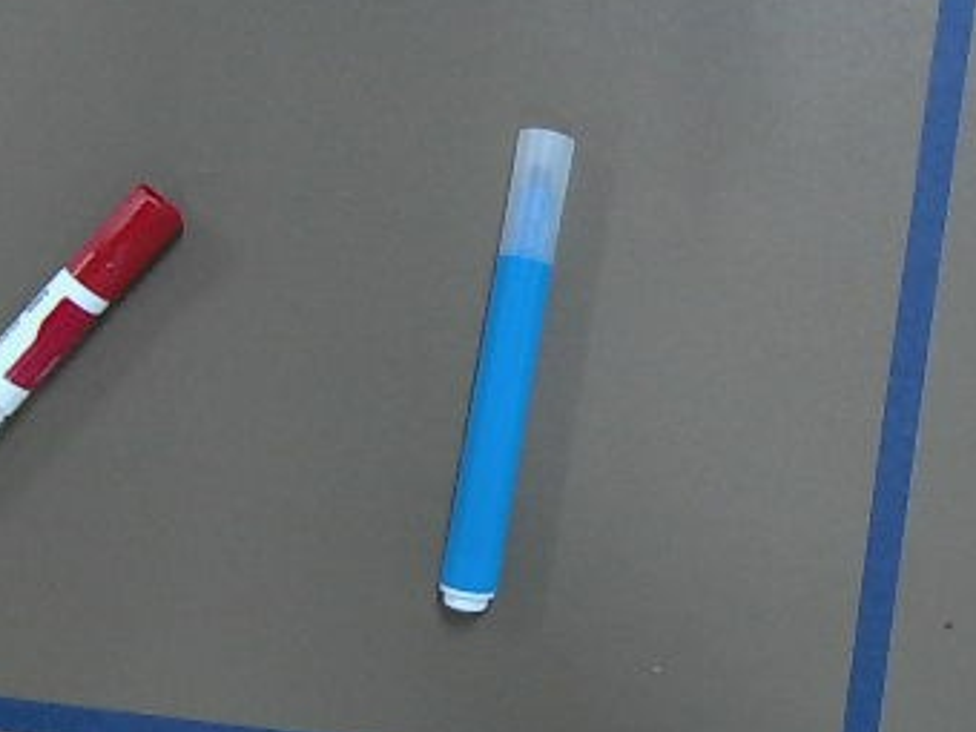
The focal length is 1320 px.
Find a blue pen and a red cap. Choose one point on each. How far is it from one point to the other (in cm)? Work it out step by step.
Blue pen: at (541, 156), depth ~ 36.1 cm
Red cap: at (133, 236), depth ~ 35.9 cm
Difference in the image plane ~ 11.3 cm
Depth difference = 36.1 - 35.9 = 0.2 cm
Distance = sqrt(difference in the image plane**2 + depth difference**2) = sqrt(11.3**2 + 0.2**2) = 11.3 cm
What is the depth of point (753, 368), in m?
0.37
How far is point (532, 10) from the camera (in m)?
0.37
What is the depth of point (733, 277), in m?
0.37
